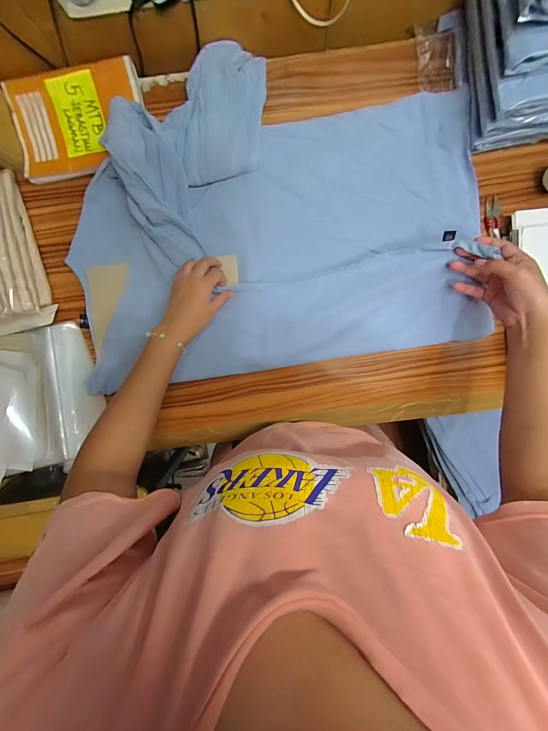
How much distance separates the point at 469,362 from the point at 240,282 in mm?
424

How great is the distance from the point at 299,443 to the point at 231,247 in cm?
33.7

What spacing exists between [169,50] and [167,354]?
0.461 m

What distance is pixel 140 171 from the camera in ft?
1.402

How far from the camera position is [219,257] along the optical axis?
0.472 metres

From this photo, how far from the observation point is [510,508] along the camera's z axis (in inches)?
11.38

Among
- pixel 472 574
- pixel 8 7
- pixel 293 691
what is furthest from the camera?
pixel 8 7

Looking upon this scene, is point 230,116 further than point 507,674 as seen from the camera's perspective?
Yes

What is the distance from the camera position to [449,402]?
1.650ft

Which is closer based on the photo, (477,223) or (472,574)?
(472,574)

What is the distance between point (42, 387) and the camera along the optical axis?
1.562 feet

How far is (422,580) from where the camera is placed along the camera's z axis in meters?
0.176

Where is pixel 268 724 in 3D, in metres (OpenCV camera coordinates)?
(-0.002, 0.159, 0.125)

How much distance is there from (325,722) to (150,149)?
610 millimetres

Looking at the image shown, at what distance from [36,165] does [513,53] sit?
2.260 ft

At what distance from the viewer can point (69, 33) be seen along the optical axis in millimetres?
394

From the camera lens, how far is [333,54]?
45.5cm

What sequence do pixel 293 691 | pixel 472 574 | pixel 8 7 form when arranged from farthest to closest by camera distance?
pixel 8 7 > pixel 472 574 > pixel 293 691

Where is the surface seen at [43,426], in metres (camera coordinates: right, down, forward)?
(-0.393, 0.104, 0.479)

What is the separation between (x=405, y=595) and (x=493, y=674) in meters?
0.045

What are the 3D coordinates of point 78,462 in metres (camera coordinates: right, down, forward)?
(-0.225, 0.111, 0.323)

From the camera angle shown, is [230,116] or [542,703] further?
[230,116]

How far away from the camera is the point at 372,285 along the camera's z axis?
0.461m
